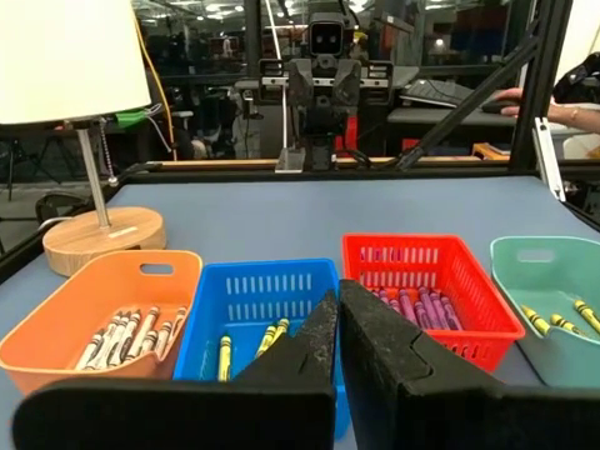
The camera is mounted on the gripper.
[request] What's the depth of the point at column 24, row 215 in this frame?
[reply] It's about 2849mm away.
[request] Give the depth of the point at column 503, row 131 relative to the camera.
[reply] It's 999mm away.
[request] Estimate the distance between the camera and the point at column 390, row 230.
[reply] Somewhere near 540mm.
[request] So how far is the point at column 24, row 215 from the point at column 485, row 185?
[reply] I'd say 3159mm.
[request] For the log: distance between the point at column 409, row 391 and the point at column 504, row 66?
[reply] Just about 781mm.
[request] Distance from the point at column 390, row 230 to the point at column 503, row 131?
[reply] Roughly 637mm.
